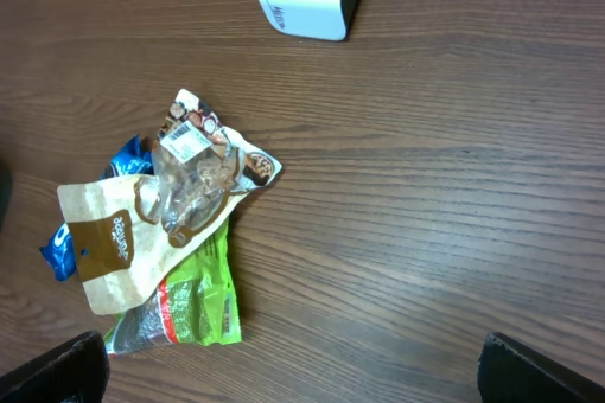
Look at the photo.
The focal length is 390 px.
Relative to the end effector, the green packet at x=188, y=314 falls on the left.
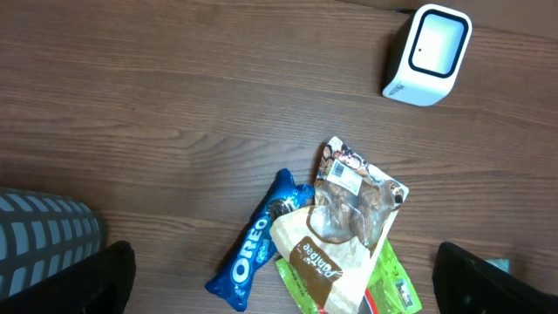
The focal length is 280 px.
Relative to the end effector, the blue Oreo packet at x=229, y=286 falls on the left.
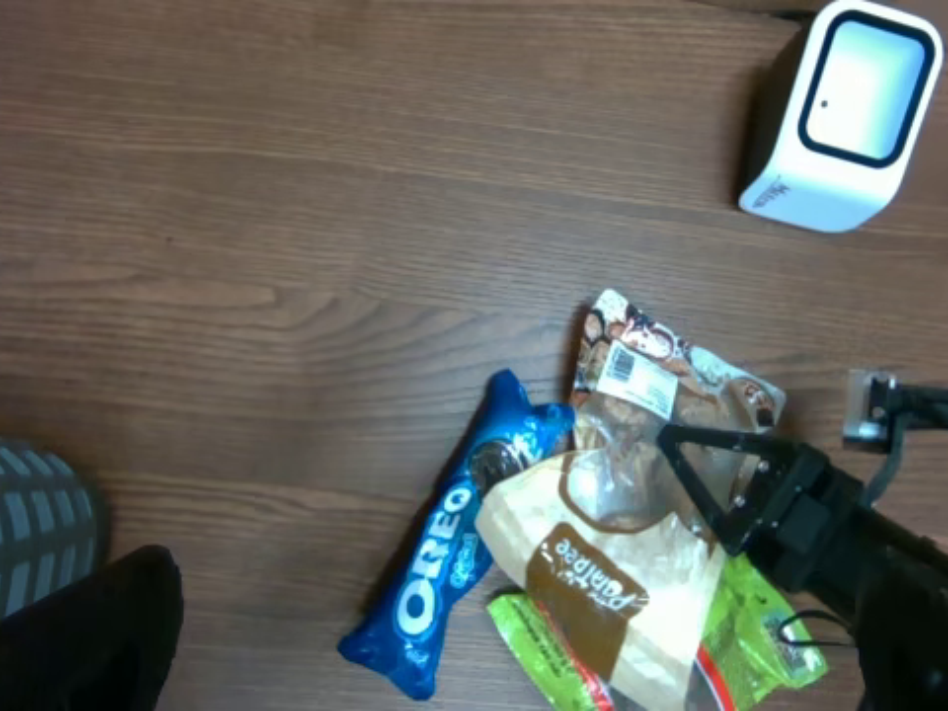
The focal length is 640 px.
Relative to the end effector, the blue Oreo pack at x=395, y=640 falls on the left.
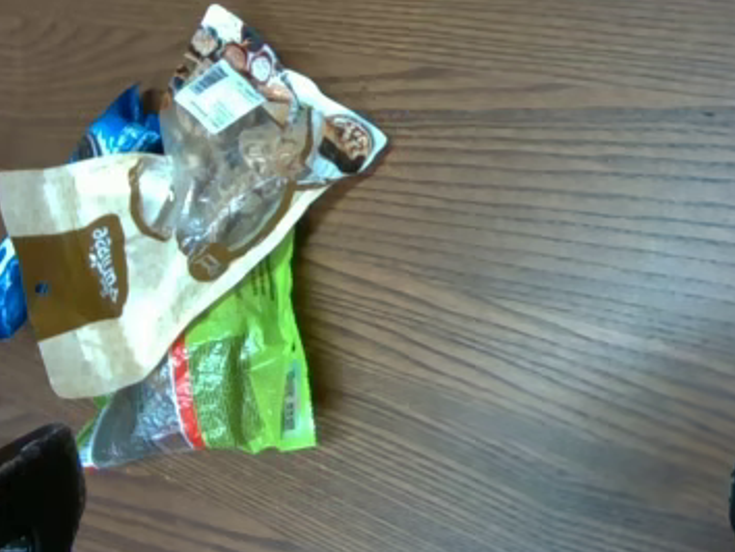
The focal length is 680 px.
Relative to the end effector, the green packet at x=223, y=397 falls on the left.
